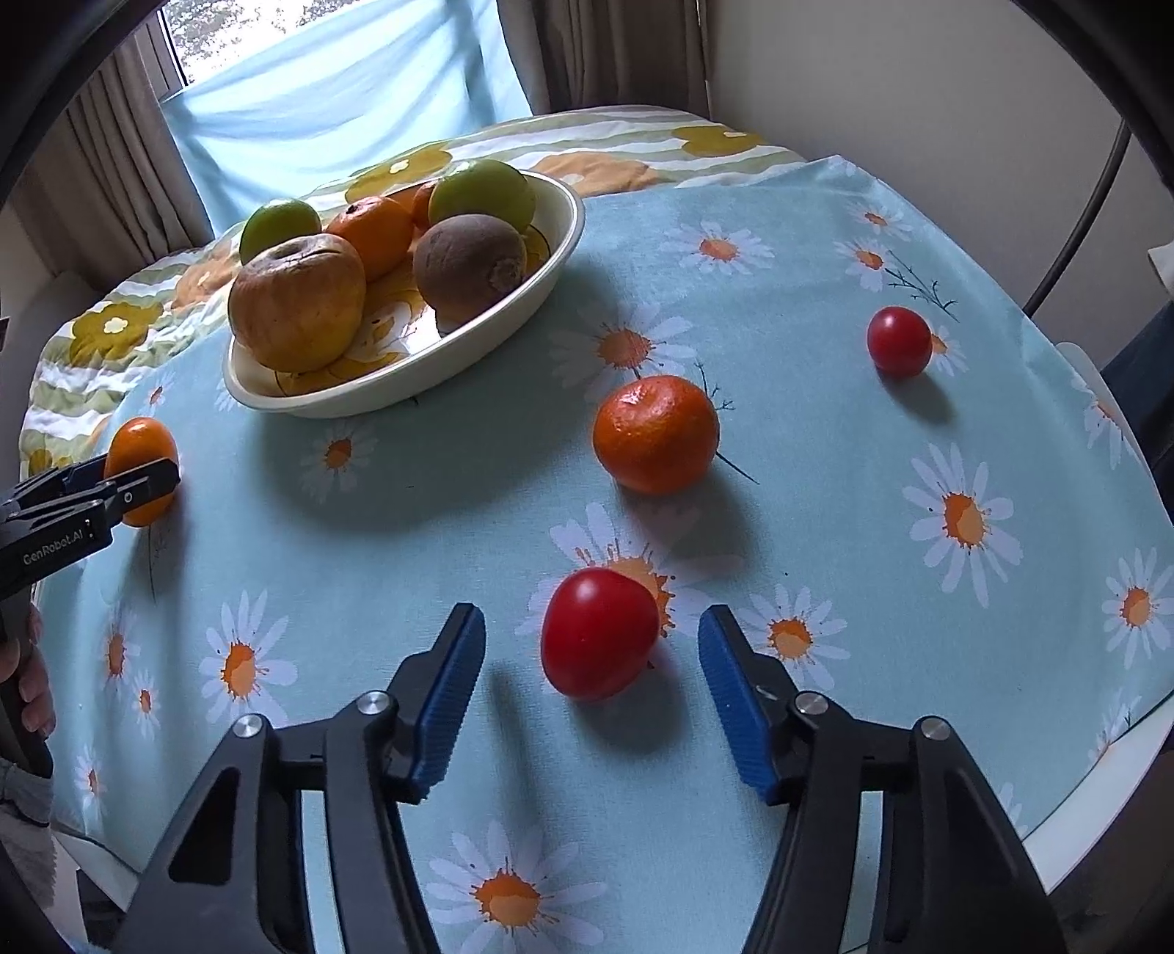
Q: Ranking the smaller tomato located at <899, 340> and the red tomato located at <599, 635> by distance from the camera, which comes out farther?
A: the smaller tomato
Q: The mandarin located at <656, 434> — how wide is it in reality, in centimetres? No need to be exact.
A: 4 centimetres
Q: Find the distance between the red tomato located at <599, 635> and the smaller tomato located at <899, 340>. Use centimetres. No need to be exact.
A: 16 centimetres
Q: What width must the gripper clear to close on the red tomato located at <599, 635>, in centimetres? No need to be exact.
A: 3 centimetres
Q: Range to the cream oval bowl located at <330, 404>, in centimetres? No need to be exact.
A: 14 centimetres
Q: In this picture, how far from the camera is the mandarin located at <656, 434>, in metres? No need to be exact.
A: 0.12 metres
